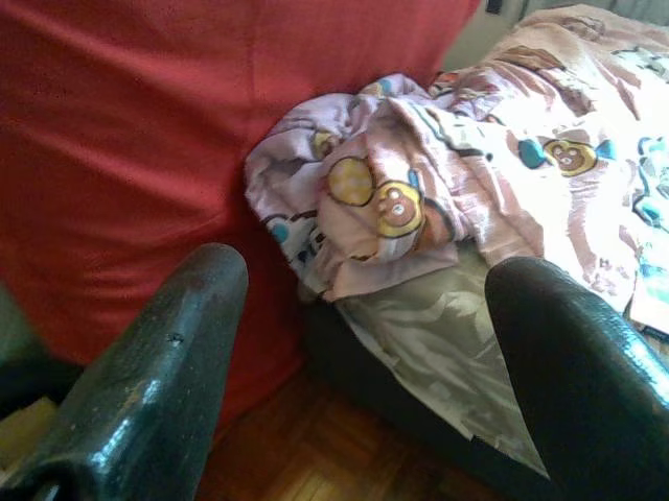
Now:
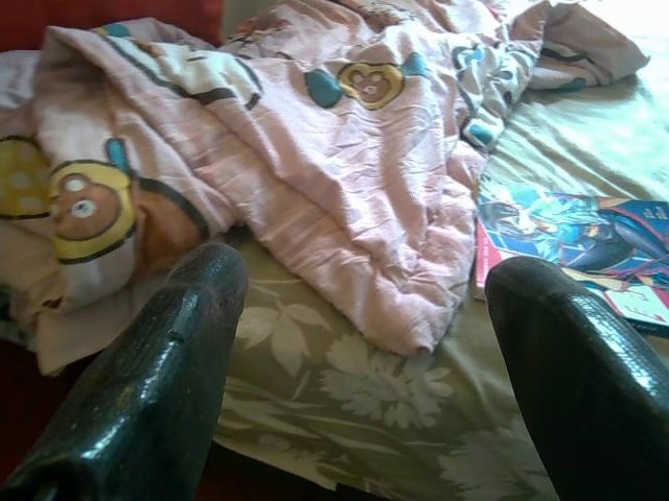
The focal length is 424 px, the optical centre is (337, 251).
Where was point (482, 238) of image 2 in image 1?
[639, 287]
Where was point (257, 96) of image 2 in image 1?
[491, 155]
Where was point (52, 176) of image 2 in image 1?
[382, 187]
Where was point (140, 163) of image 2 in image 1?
[425, 188]
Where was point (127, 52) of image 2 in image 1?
[423, 117]
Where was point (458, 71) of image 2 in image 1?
[640, 157]
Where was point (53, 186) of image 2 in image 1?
[383, 193]
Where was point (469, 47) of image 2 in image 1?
[654, 138]
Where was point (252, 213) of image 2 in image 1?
[481, 232]
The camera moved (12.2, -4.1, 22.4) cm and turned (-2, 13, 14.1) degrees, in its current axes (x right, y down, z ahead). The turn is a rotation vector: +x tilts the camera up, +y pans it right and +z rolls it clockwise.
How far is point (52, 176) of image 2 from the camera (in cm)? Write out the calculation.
Same point in image 1: (382, 187)
Lens distortion: small
Corrected for the turn = (382, 187) rotated by (2, -13, -14.1) degrees = (267, 174)
Disparity in x = 267 − 52 = 215 px
Pixels from centre = 267 − 337 = -70 px
Depth = (focal length × move right − pixels from centre × move ahead) ÷ disparity = (424 × 12.2 − (-70) × 22.4) ÷ 215 = (5172.8 − (-1568)) ÷ 215 = 6740.8 ÷ 215 = 31.4 cm
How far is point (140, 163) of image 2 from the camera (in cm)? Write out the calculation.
Same point in image 1: (425, 188)
Lens distortion: small
Corrected for the turn = (425, 188) rotated by (2, -13, -14.1) degrees = (309, 166)
Disparity in x = 309 − 140 = 169 px
Pixels from centre = 309 − 337 = -28 px
Depth = (focal length × move right − pixels from centre × move ahead) ÷ disparity = (424 × 12.2 − (-28) × 22.4) ÷ 169 = (5172.8 − (-627.2)) ÷ 169 = 5800 ÷ 169 = 34.3 cm
